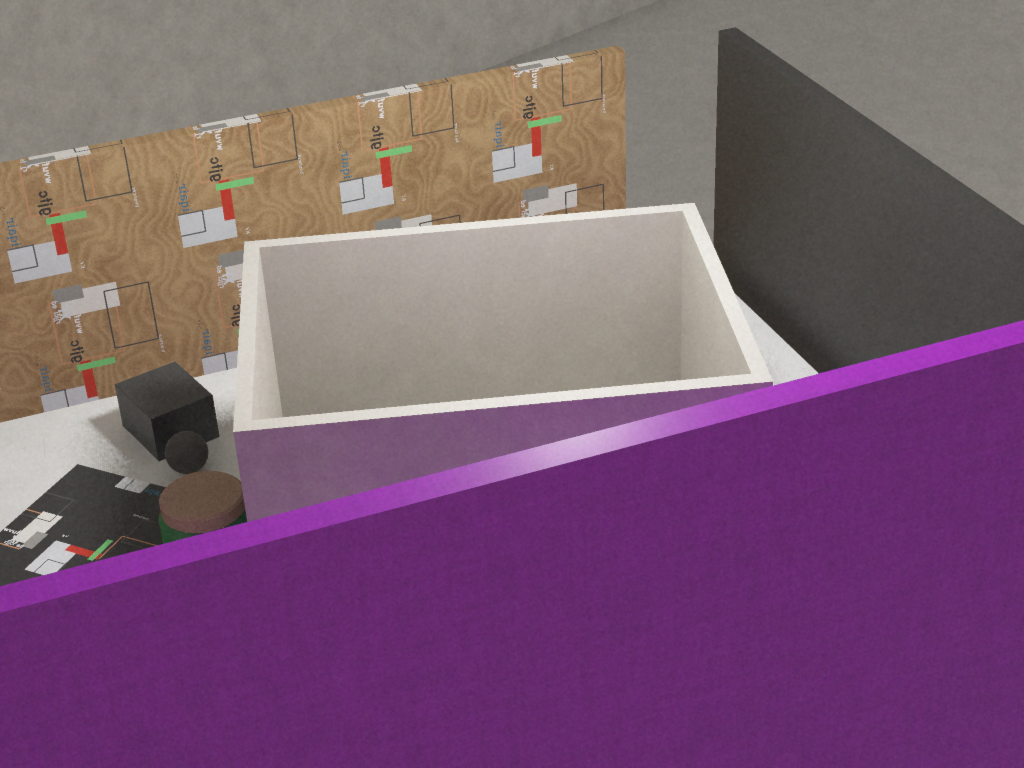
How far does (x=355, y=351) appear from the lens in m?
1.545

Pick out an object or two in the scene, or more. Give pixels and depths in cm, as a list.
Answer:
- ball [186, 452]: 155.1 cm

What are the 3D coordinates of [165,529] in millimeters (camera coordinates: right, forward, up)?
(-281, 1378, -118)

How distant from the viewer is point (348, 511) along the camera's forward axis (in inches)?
33.39

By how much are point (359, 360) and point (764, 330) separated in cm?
44.7

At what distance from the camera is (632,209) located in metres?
1.509

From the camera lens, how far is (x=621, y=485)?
897 mm

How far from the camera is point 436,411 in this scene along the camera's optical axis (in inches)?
49.14

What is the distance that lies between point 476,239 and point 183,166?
1.592 feet

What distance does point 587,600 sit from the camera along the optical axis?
0.929 m

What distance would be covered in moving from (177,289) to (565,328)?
1.829 ft

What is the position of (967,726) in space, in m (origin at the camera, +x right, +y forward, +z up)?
(0.299, 1.113, -0.225)

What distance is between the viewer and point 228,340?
1967 millimetres

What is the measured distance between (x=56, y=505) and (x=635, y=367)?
0.539m

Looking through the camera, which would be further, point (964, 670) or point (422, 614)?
point (964, 670)

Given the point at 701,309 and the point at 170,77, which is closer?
the point at 701,309

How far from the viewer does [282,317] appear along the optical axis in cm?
151.8

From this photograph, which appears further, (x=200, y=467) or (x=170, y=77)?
(x=170, y=77)
